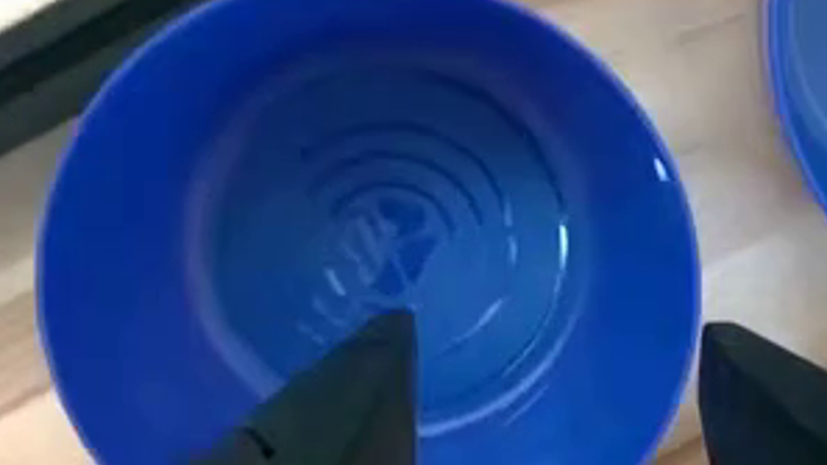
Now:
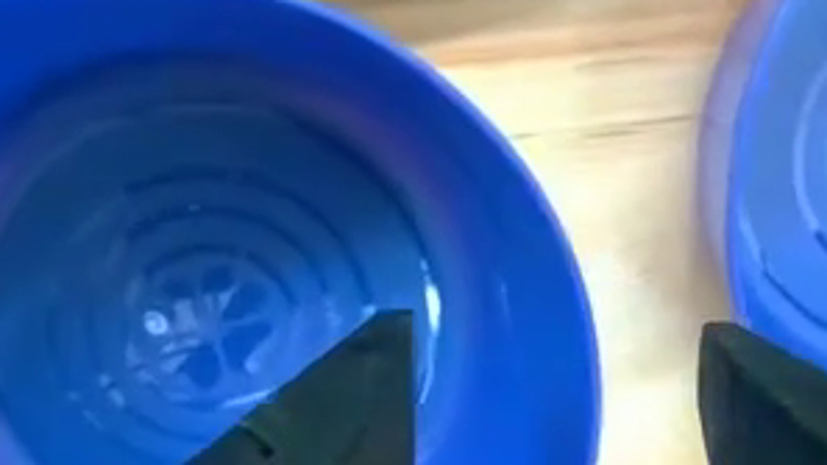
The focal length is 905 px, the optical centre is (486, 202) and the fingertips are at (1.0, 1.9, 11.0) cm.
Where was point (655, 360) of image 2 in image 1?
[755, 222]
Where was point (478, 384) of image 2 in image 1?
[596, 278]
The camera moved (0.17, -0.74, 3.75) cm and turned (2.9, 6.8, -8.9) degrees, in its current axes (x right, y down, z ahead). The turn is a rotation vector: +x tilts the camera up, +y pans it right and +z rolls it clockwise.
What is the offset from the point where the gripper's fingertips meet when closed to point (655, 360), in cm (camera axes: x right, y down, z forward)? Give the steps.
Match in image 1: (755, 222)
Lens distortion: small
Corrected for the turn = (755, 222) rotated by (-2.9, -6.8, 8.9) degrees = (633, 299)
Shift in y = 299 − 360 = -61 px
Pixels from centre = 299 − 202 = 97 px
Depth = (focal length × move down − pixels from centre × move ahead) / shift = (905 × (-0.74) − 97 × 3.75) / (-61) = (-669.7 − 363.75) / (-61) = -1033.45 / (-61) = 16.9 cm
Right of the camera = (x − centre x) × depth / focal length = (655 − 486) × 16.9 / 905 = 3.2 cm
Down from the camera = (y − centre y) × depth / focal length = (360 − 202) × 16.9 / 905 = 3.0 cm
Offset = (right, down, depth) − fingertips = (3.2, 3.0, 16.9) − (1.0, 1.9, 11.0) = (2.2, 1.1, 5.9) cm
Between the fingers? no
